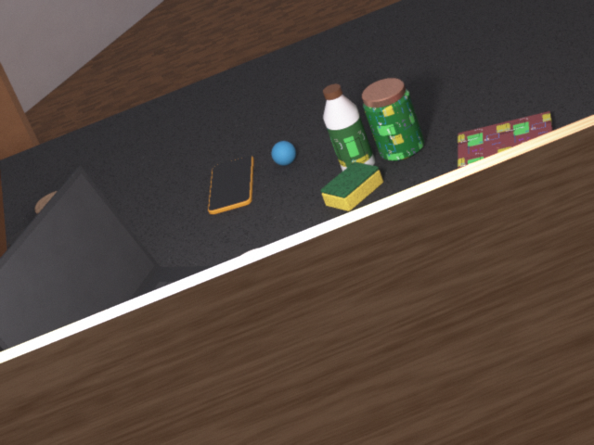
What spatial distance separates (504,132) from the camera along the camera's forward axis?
2.57 meters

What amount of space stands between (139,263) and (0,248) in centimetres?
195.6

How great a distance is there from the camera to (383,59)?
9.705ft

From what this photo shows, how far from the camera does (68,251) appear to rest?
2.42 meters

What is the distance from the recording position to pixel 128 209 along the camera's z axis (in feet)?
9.16

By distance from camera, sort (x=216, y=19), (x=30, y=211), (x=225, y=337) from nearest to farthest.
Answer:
(x=225, y=337), (x=30, y=211), (x=216, y=19)

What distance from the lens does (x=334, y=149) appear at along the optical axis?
272.8cm

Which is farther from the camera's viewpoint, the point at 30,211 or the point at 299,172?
the point at 30,211

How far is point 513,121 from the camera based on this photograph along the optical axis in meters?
2.59

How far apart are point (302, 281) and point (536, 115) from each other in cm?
97.2

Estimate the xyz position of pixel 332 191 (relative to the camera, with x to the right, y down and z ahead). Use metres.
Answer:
(0.058, -0.050, 2.544)

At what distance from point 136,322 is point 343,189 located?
884mm

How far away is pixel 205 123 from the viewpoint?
9.766 feet

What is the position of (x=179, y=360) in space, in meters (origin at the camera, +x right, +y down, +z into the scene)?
(-0.130, 0.153, 1.739)

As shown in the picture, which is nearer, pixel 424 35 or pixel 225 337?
pixel 225 337

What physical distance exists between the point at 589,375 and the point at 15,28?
384.5 cm

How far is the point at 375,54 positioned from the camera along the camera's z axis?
298.9 cm
